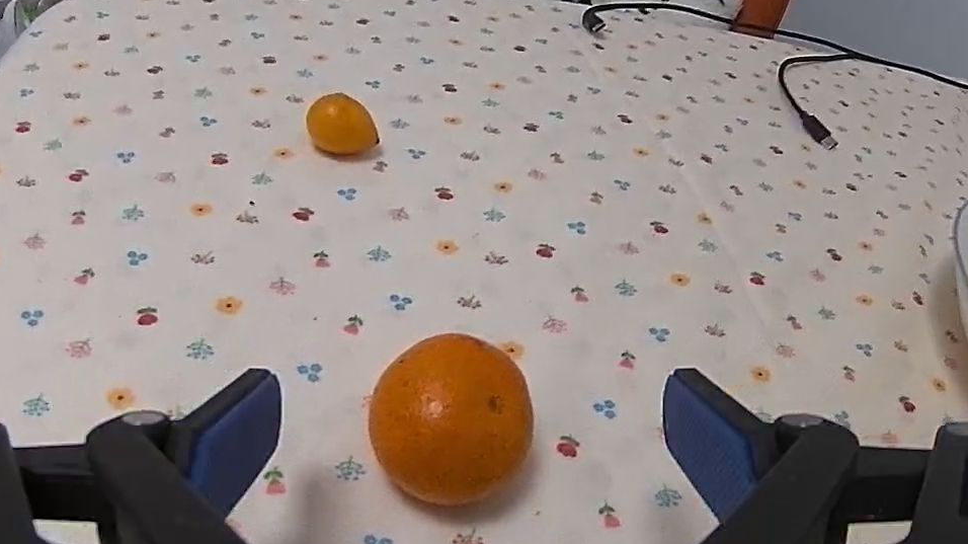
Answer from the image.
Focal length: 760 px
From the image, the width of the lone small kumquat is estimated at 3 cm.
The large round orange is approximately 4 cm in width.
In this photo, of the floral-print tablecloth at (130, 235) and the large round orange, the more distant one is the floral-print tablecloth.
